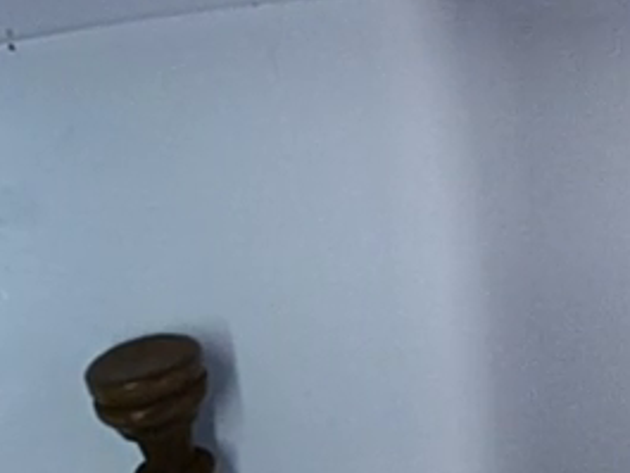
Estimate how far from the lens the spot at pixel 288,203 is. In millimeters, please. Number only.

112

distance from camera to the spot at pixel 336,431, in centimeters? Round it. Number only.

12

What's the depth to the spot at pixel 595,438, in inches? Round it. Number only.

5

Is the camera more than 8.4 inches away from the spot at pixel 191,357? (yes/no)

No

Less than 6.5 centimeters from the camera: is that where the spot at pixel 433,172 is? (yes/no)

No

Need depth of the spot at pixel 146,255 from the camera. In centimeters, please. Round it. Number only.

11

